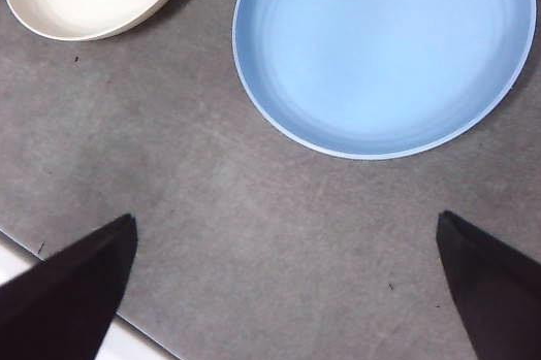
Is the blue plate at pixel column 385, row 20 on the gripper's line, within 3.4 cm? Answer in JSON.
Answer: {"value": false}
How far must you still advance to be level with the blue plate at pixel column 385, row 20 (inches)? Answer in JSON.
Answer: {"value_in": 9.2}
